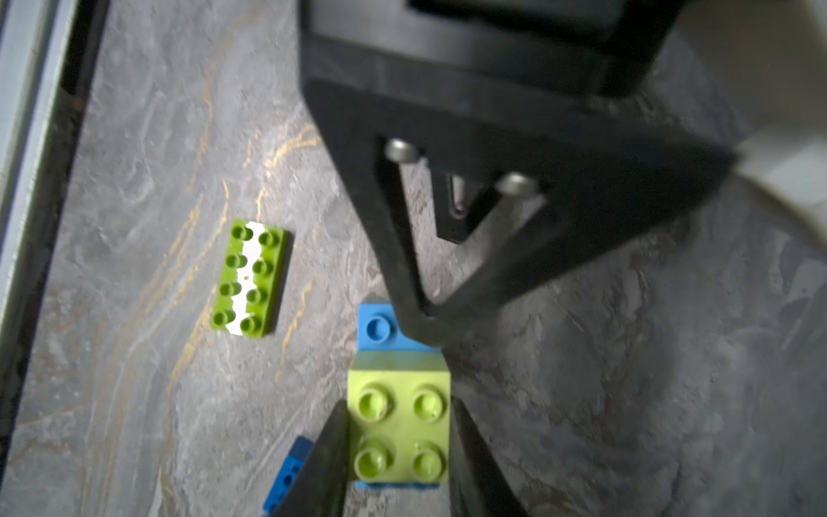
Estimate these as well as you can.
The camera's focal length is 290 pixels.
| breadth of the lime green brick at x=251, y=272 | 3.3 cm |
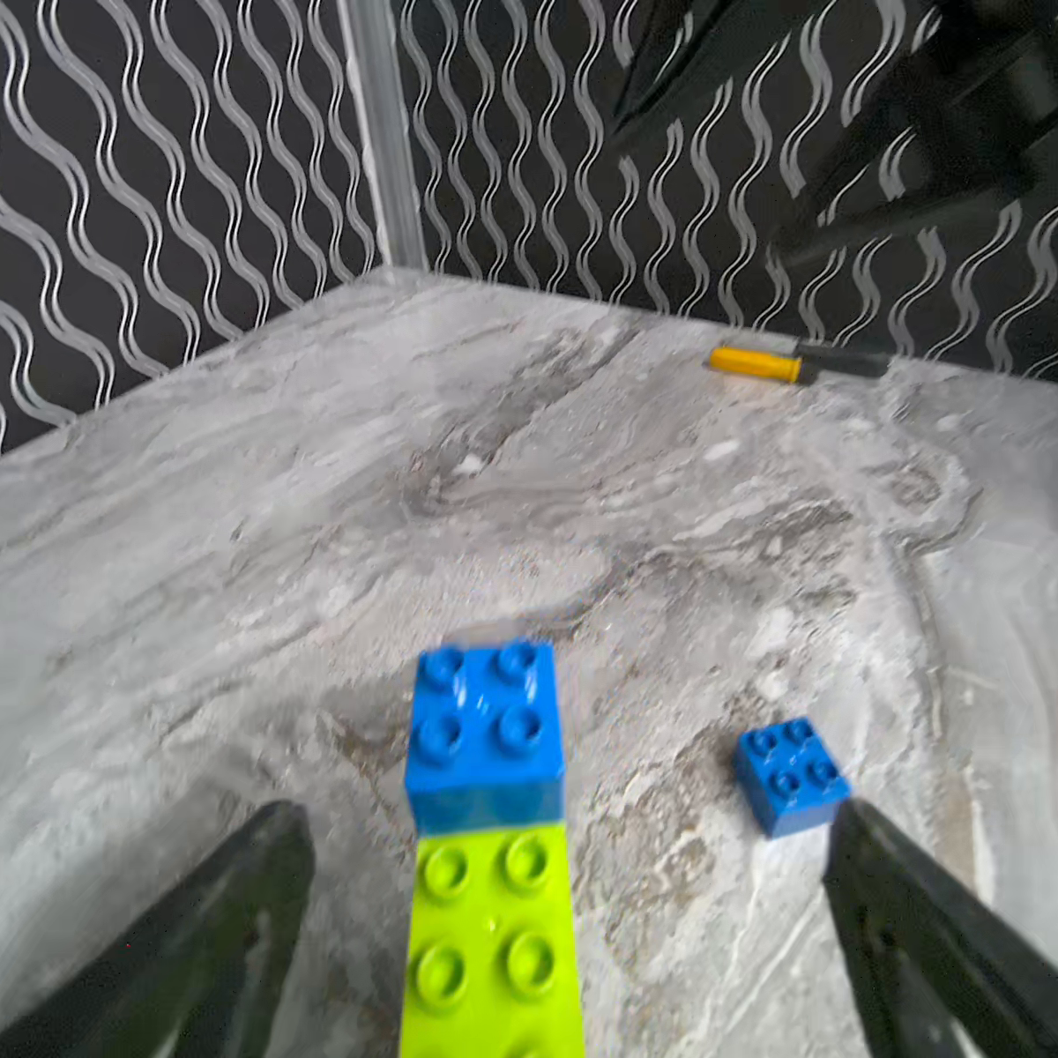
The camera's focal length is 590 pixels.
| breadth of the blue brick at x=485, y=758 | 2.9 cm |
